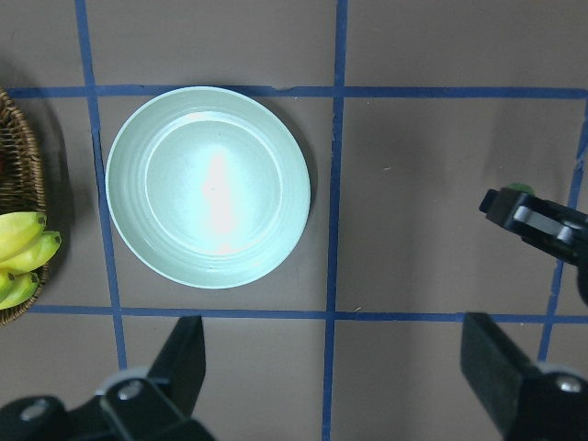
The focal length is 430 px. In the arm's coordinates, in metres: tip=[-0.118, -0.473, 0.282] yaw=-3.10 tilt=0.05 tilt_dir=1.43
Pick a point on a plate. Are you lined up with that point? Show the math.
Plate: at (209, 186)
Spot straight below the gripper: (321, 185)
Gap right in the picture ≈ -0.113 m
Gap up in the picture ≈ 0.003 m
Picture right, in the arm's axes = (cos(yaw), sin(yaw)) = (cos(-3.10), sin(-3.10)) = (-0.999, -0.042)
Picture up, in the arm's axes = (-sin(yaw), cos(yaw)) = (0.042, -0.999)
Move = gap right × picture right + gap up × picture up = -0.113 × (-0.999, -0.042) + 0.003 × (0.042, -0.999) = (0.113, 0.002) m
New position = tip + move = (-0.118, -0.473) + (0.113, 0.002) = (-0.005, -0.471) m
Length of the move = √(0.113² + 0.002²) = 0.113 m
Lined up (within 0.02 m)? 0.113 ≥ 0.02, so no
